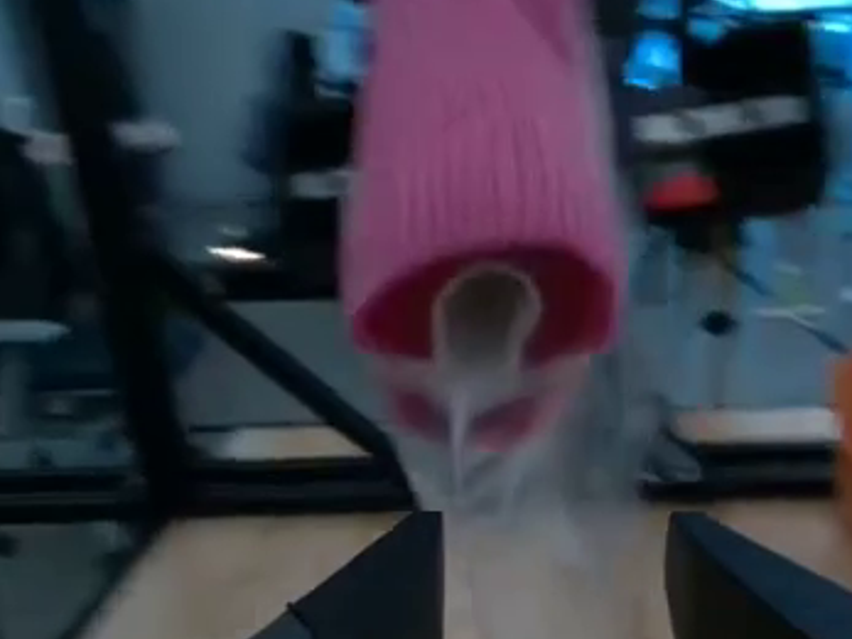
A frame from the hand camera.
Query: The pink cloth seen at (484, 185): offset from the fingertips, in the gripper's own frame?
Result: 1.0 centimeters left, then 4.6 centimeters up, then 1.5 centimeters forward
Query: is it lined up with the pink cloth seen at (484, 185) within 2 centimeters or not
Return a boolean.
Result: False
